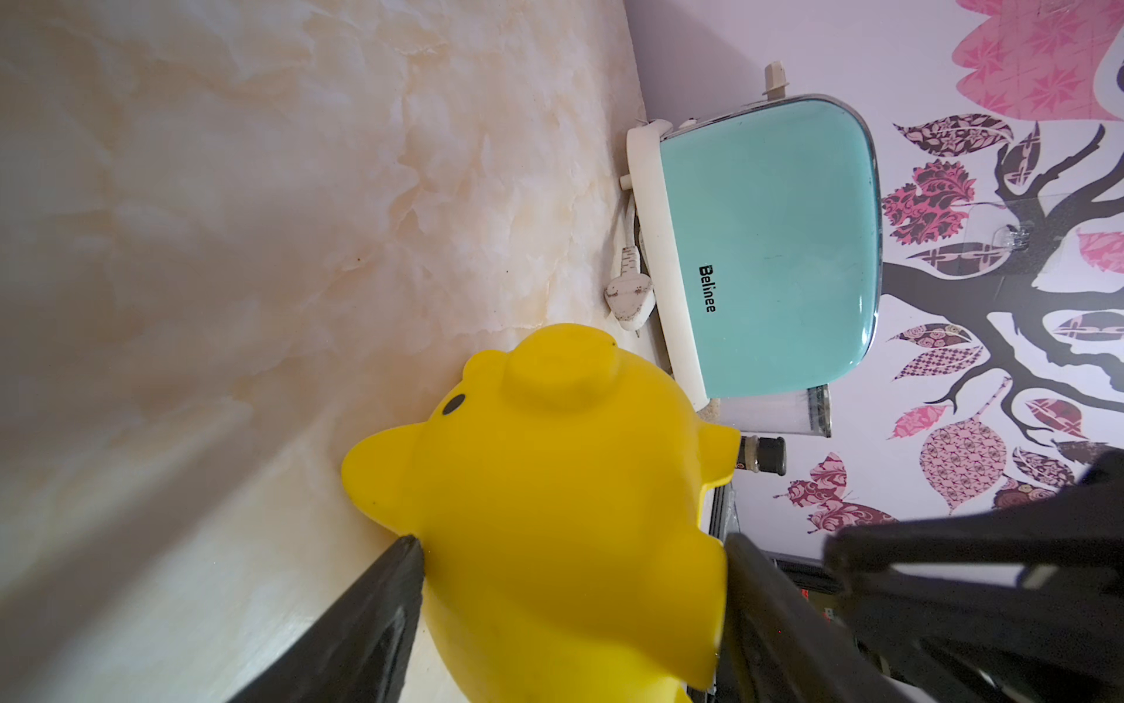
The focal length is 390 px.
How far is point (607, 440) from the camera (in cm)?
10.4
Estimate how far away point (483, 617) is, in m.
0.093
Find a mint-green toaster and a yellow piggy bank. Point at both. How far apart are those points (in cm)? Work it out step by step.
Mint-green toaster: at (755, 186), depth ≈ 33.1 cm
Yellow piggy bank: at (548, 481), depth ≈ 9.8 cm
Gap across the image ≈ 22.3 cm
Depth gap = 33.1 - 9.8 = 23.3 cm
Total distance = sqrt(gap across the image^2 + depth gap^2) = sqrt(22.3^2 + 23.3^2) = 32.3 cm
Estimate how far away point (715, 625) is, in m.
0.082
